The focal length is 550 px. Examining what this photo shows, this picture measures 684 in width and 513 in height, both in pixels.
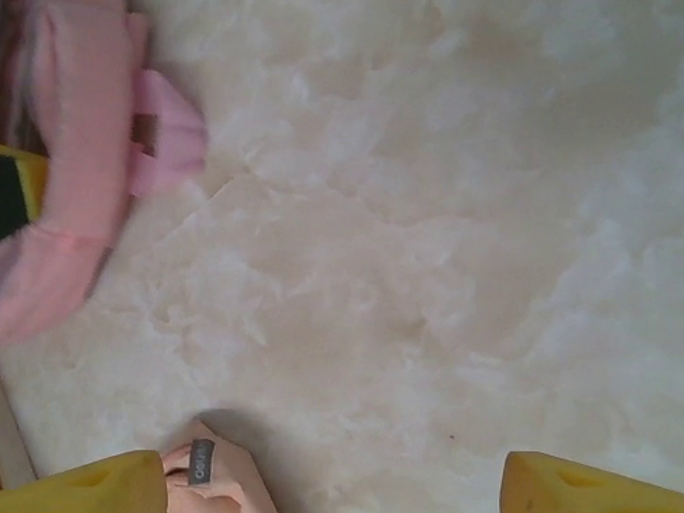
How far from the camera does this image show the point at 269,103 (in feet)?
0.980

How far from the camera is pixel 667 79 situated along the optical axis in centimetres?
20.9

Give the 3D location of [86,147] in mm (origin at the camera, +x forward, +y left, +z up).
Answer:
(296, 139, 59)

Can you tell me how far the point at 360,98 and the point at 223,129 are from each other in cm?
8.7

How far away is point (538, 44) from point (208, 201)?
0.607 feet

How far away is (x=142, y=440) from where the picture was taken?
311 millimetres

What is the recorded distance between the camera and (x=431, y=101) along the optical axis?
25.4cm

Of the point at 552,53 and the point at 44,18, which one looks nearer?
the point at 552,53

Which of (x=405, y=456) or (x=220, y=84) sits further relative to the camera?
(x=220, y=84)

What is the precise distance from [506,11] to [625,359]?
0.153 meters

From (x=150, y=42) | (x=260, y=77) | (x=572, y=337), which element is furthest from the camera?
(x=150, y=42)

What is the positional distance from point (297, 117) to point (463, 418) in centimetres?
16.9

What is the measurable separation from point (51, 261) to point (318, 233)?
15.9 centimetres

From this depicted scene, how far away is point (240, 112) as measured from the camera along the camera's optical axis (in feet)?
1.012

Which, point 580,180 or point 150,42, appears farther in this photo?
point 150,42

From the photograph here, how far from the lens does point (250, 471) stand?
0.256m

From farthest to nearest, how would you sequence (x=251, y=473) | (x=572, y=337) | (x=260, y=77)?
(x=260, y=77)
(x=251, y=473)
(x=572, y=337)

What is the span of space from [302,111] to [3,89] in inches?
9.29

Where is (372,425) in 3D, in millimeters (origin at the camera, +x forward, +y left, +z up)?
(246, -13, -76)

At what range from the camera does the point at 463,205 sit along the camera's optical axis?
240 mm

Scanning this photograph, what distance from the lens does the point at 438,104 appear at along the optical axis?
0.828 ft

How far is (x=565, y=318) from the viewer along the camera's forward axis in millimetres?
214

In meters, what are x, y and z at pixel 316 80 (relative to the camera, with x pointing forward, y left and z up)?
(0.287, 0.014, 0.091)
